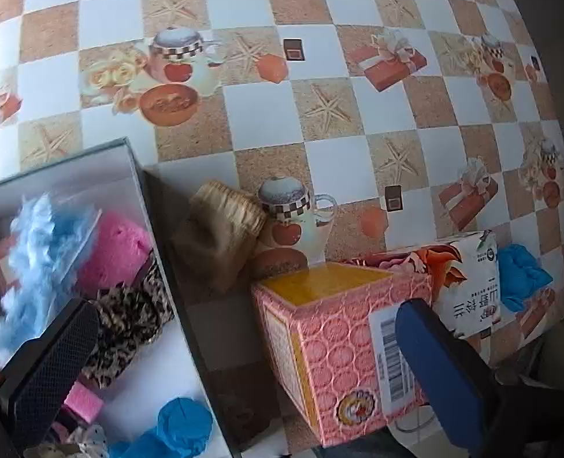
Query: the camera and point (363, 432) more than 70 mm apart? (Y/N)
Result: Y
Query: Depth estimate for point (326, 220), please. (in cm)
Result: 32.6
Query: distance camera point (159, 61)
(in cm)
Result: 28.8
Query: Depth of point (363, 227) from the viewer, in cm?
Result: 33.5
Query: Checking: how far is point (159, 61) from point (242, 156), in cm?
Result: 12.1
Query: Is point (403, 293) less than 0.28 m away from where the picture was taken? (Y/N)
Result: Y
